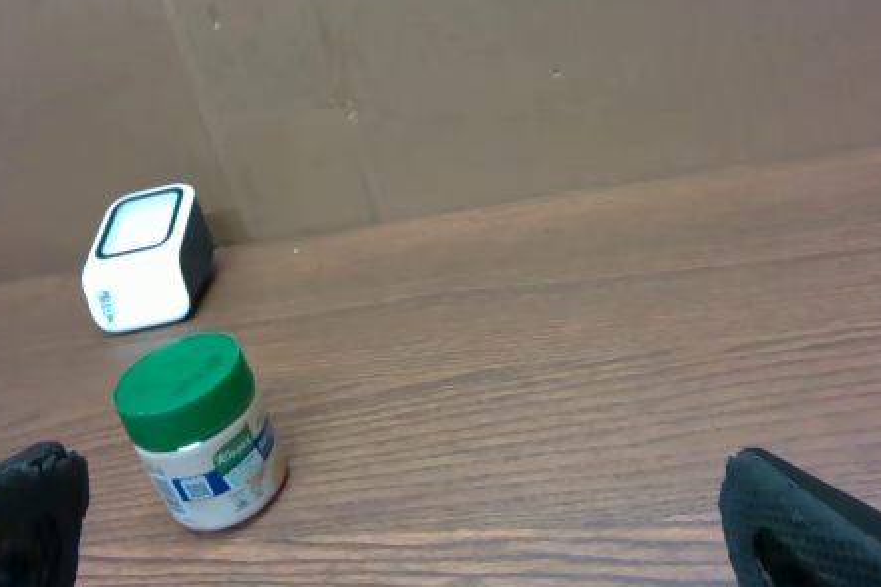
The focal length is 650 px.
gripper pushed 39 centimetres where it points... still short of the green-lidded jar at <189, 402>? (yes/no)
No.

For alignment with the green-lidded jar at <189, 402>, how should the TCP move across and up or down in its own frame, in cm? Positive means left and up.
(+10.7, -12.3)

